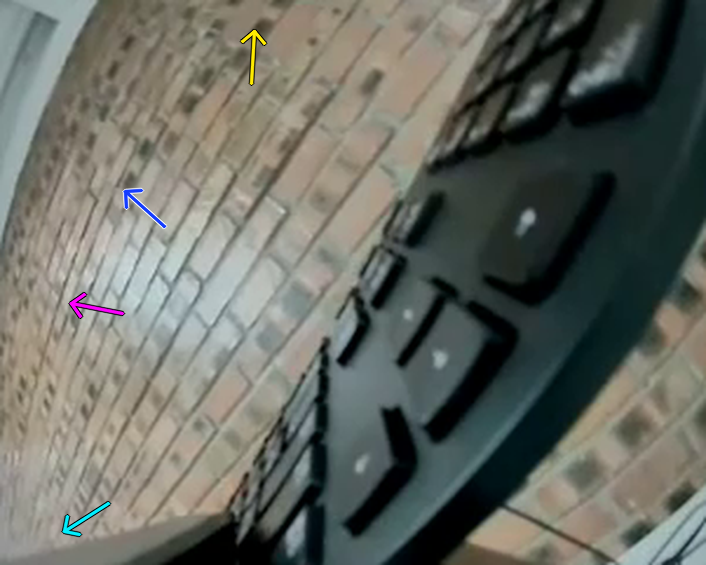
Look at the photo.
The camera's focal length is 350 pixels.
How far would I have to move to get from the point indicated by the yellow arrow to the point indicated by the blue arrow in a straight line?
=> Looks like 16.1 inches.
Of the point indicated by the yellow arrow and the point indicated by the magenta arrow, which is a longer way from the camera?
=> The point indicated by the magenta arrow sits farther back.
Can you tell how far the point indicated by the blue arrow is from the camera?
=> It's roughly 26.1 inches from the lens.
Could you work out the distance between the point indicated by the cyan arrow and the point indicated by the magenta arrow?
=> Around 32.2 inches.
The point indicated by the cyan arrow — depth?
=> That's 29.2 inches.
